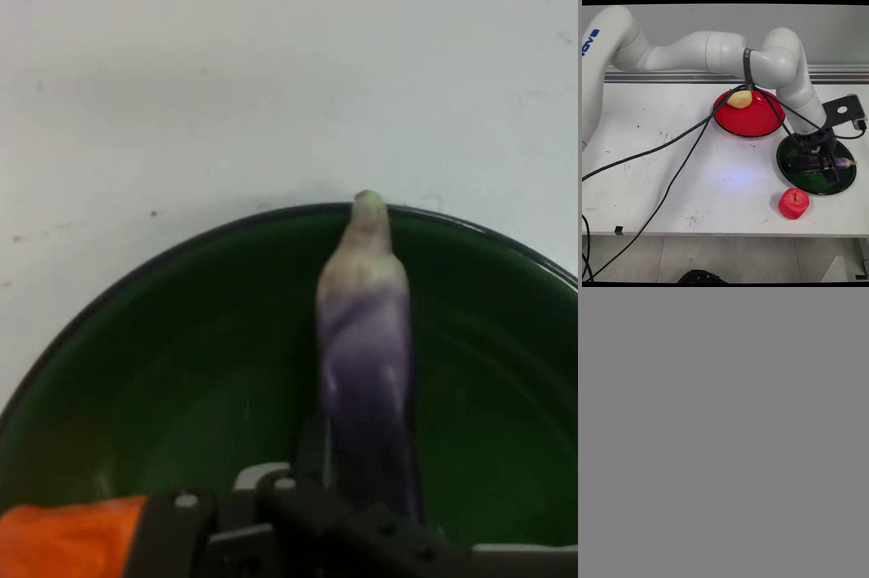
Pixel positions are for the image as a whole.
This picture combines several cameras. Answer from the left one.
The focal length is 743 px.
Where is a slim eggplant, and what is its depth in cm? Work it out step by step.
Position in the image: (367, 350)
Endpoints: (320, 359), (411, 354)
Apparent span = √((411 - 320)² + (359 - 354)²) = 91 px
True span ≈ 2.5 cm
Depth = focal length · true span / apparent span = 743 · 2.5 / 91 = 20.4 cm
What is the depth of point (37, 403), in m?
0.224
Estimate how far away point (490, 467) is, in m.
0.232
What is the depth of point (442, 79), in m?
0.279
